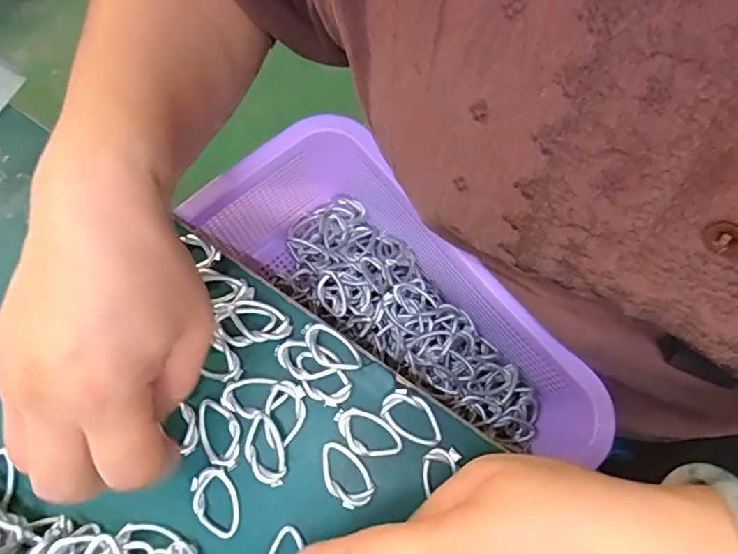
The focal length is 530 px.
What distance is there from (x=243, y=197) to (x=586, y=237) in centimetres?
21.5

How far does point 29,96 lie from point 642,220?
123.0 centimetres

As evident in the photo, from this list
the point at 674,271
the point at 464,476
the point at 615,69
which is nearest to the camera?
the point at 615,69

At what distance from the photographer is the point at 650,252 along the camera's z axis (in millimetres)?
188

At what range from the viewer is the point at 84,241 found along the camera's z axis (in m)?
0.19

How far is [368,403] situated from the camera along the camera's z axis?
10.10 inches

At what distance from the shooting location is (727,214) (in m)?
0.17

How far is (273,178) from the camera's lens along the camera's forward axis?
338 mm

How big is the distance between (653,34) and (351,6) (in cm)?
11.2

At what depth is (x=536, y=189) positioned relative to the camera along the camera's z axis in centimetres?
19.1

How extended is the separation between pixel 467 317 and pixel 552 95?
199 mm

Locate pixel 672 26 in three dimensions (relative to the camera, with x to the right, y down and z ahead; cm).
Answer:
(8.9, -7.3, 15.4)

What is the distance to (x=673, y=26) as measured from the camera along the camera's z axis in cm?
15.3

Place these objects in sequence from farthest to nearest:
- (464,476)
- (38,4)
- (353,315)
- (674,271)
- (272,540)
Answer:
(38,4) > (353,315) > (272,540) > (464,476) > (674,271)

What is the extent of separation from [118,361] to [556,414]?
256 millimetres

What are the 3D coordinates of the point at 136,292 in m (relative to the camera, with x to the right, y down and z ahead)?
(-0.082, 0.005, 0.186)

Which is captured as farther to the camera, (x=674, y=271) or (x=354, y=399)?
(x=354, y=399)

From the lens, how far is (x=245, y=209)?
0.34m

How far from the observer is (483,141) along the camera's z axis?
0.19m

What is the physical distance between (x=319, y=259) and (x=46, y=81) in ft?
3.51

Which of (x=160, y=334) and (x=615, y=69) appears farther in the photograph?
(x=160, y=334)

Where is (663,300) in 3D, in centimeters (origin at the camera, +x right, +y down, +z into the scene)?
(10.9, 0.9, 19.5)

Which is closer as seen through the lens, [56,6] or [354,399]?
[354,399]
